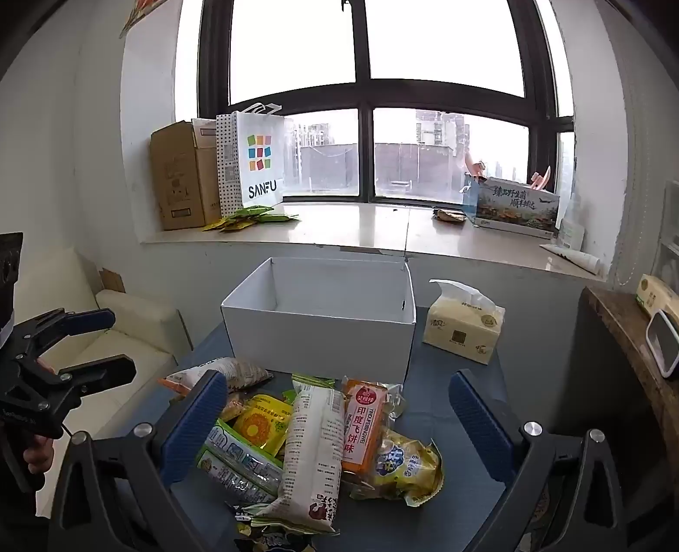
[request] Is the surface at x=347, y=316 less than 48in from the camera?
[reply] Yes
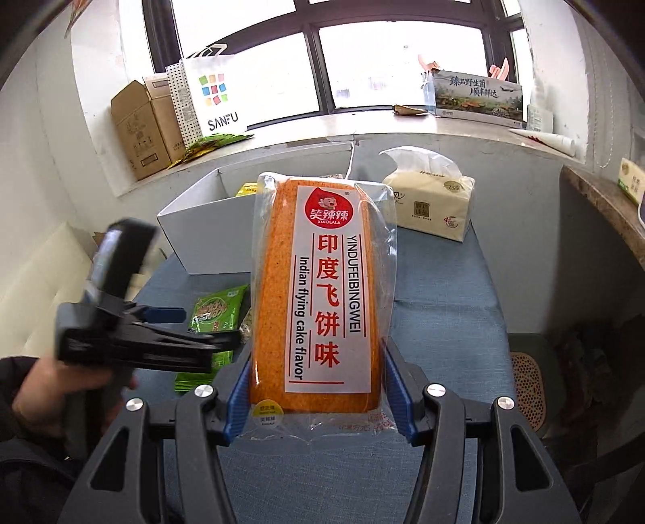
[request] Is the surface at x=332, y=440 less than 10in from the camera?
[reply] Yes
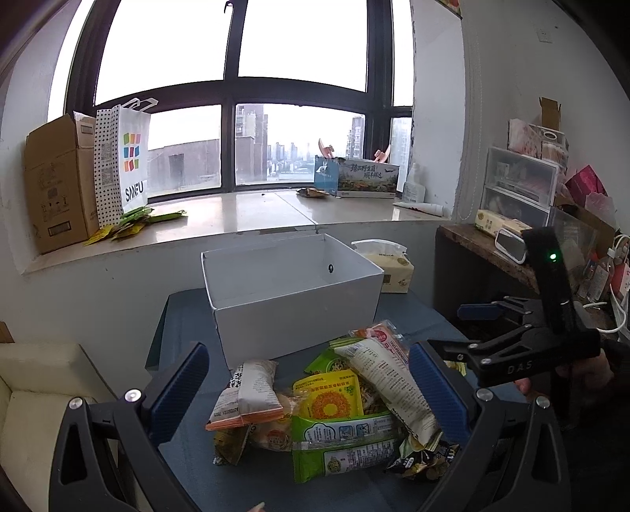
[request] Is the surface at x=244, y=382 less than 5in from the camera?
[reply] No
